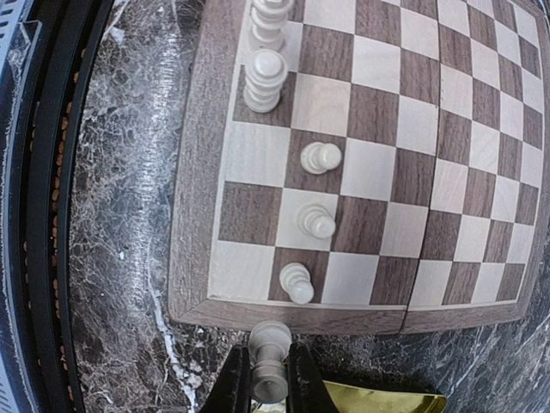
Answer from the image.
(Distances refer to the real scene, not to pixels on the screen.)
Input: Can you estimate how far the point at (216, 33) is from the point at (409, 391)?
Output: 0.291 m
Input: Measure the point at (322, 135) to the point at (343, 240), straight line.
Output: 0.057 m
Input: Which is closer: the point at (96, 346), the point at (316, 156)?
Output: the point at (316, 156)
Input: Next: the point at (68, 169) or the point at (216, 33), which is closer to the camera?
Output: the point at (216, 33)
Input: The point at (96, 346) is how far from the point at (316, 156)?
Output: 0.200 m
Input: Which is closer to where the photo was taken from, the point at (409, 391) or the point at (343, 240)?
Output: the point at (343, 240)
